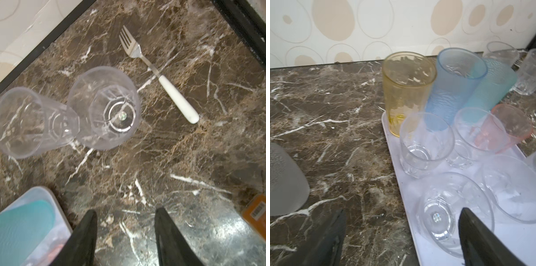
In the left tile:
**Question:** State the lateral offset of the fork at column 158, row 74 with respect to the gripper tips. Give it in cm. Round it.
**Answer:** right by 5

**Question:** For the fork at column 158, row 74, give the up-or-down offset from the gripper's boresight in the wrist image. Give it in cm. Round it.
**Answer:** up by 6

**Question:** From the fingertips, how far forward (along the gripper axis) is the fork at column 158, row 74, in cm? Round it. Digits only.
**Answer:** 18

